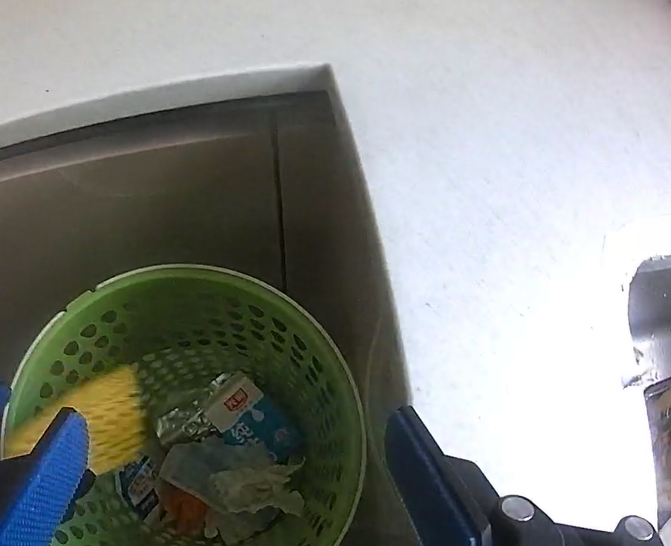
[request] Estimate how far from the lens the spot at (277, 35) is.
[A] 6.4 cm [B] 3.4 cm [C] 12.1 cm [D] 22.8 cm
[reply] [D] 22.8 cm
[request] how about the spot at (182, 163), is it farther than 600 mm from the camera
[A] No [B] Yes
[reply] [A] No
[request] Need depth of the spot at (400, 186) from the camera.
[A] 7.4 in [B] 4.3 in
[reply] [A] 7.4 in
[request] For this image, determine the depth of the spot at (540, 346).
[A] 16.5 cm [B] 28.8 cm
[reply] [A] 16.5 cm
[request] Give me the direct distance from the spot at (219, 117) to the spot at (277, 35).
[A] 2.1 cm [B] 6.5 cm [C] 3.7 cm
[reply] [B] 6.5 cm
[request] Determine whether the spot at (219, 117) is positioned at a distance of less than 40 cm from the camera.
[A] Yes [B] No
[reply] [A] Yes
